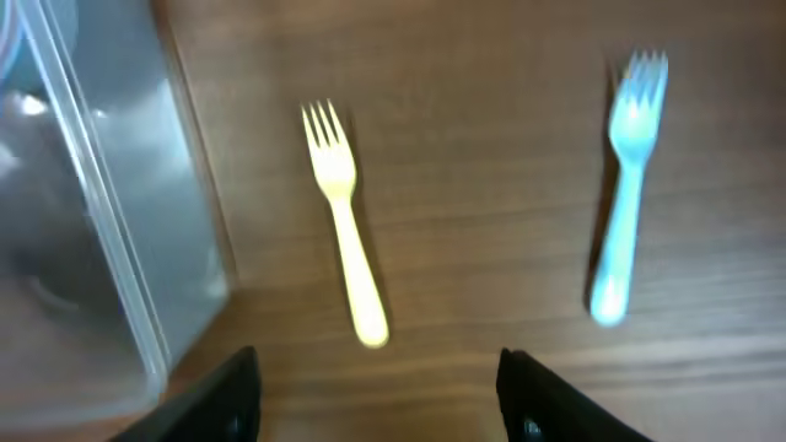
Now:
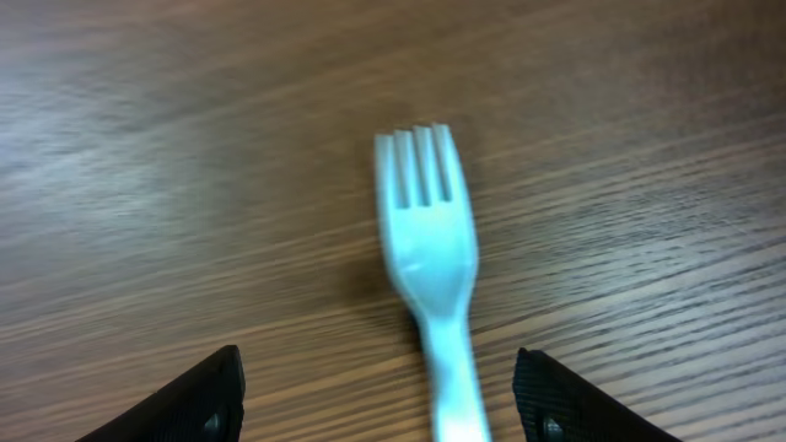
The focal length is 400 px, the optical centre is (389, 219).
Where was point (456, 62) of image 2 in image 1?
[671, 33]
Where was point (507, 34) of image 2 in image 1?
[703, 23]
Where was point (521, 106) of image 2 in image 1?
[698, 63]
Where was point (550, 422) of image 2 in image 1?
on the gripper
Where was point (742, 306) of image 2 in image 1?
out of view
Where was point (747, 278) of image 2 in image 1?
out of view
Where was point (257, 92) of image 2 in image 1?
[564, 30]
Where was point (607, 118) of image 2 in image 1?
[743, 77]
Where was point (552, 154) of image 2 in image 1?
[707, 92]
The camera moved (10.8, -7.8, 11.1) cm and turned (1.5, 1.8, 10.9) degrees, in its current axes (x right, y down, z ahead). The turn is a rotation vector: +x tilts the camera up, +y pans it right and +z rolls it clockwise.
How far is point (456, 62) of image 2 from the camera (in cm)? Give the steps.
In image 1: (671, 33)
Lens distortion: small
Corrected for the turn = (671, 33) rotated by (-1.5, -1.8, -10.9) degrees = (612, 2)
Shift in x = 612 - 456 = 156 px
Pixels from centre = 612 - 389 = 223 px
Depth = (focal length * move right - pixels from centre * move ahead) / shift = (400 * 10.8 - 223 * 11.1) / 156 = (4320 - 2475.3) / 156 = 1844.7 / 156 = 11.8 cm
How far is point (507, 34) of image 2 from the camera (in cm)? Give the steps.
In image 1: (703, 23)
Lens distortion: small
Corrected for the turn = (703, 23) rotated by (-1.5, -1.8, -10.9) degrees = (639, -12)
Shift in x = 639 - 507 = 132 px
Pixels from centre = 639 - 389 = 250 px
Depth = (focal length * move right - pixels from centre * move ahead) / shift = (400 * 10.8 - 250 * 11.1) / 132 = (4320 - 2775) / 132 = 1545 / 132 = 11.7 cm
